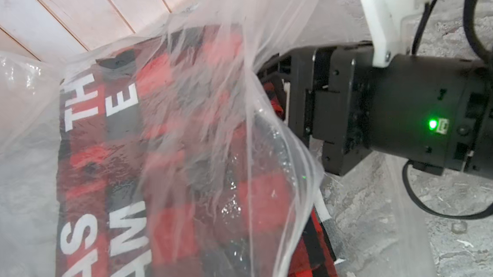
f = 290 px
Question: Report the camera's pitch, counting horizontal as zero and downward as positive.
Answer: 59 degrees

